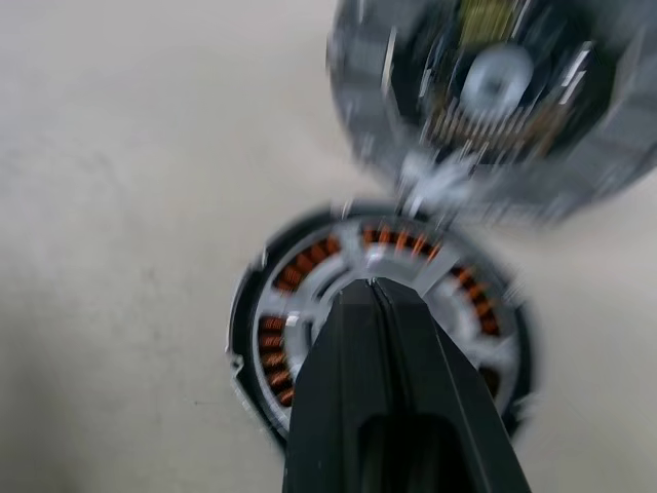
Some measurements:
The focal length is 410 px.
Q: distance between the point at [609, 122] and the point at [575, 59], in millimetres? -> around 19 mm
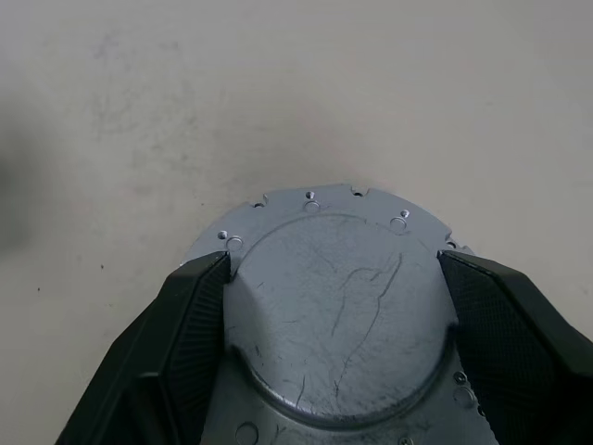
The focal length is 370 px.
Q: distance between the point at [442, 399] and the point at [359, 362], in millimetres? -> around 19 mm
